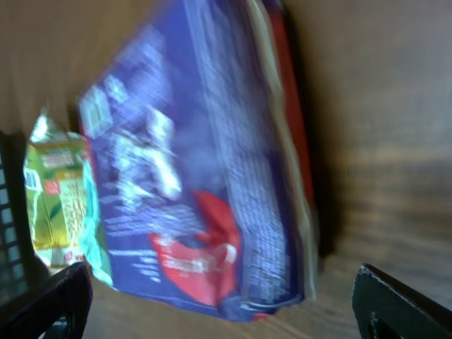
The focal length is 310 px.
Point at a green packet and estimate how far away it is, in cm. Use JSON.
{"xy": [55, 159], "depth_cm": 28.0}
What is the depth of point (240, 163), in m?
0.11
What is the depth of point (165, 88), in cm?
12.5
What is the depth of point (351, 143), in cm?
12.3
